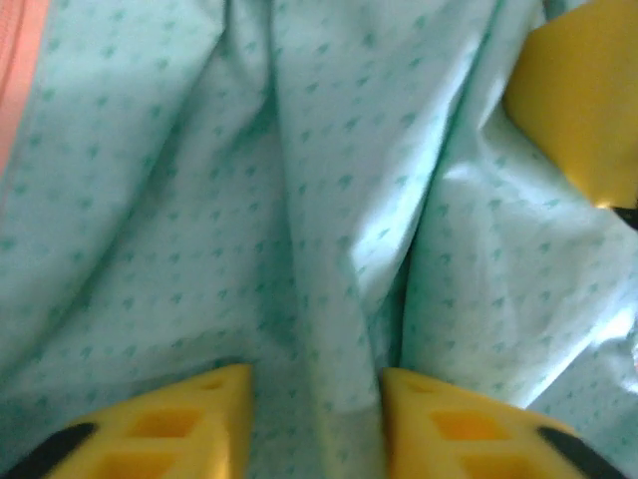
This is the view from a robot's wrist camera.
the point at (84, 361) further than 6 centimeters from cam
yes

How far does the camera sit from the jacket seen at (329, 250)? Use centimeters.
7.7

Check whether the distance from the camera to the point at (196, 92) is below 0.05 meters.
no

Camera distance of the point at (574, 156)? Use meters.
0.074

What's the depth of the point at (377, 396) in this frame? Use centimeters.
8.0

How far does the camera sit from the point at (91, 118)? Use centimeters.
7.0

